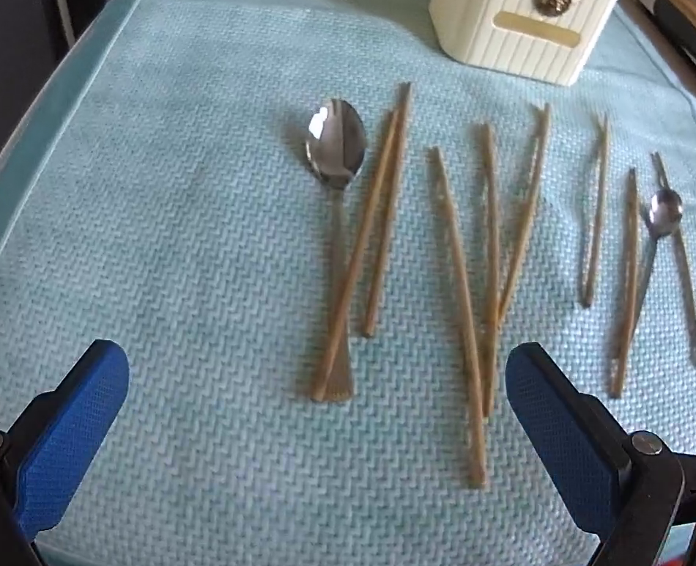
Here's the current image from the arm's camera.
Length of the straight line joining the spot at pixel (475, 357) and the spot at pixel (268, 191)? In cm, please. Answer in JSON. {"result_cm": 16.4}
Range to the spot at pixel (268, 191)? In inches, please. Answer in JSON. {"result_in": 11.3}
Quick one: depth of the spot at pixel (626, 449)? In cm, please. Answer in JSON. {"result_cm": 7.3}
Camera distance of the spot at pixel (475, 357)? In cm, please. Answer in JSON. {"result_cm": 24.2}
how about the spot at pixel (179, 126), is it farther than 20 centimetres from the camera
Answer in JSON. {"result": true}
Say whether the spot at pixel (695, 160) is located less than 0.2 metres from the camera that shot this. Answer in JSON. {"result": false}
